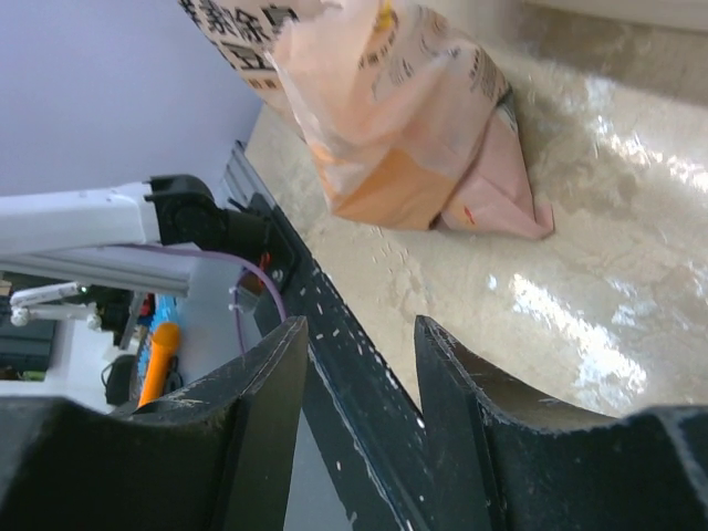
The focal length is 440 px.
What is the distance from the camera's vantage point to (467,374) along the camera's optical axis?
0.303 feet

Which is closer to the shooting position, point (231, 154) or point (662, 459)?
point (662, 459)

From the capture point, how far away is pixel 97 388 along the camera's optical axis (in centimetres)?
264.6

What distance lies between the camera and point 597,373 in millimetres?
220

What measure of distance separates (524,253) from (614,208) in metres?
0.06

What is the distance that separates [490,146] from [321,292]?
9.67 inches

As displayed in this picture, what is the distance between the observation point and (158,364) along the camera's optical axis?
809 millimetres

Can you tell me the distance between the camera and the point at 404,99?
210mm

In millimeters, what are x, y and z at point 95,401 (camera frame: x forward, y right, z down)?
(2578, -1600, 771)

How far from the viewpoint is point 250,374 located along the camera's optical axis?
92 mm

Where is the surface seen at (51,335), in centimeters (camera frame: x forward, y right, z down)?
(268.1, -194.1, 39.5)

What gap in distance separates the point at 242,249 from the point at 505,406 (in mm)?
493

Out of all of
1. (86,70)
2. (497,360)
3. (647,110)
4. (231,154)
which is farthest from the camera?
(231,154)

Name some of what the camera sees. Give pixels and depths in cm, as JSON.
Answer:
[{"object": "orange tool handle", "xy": [158, 360], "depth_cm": 80.7}]

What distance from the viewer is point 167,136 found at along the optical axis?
72.5cm

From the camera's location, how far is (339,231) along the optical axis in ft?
1.48

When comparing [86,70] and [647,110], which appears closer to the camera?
[647,110]

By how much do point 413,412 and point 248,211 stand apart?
40.8cm
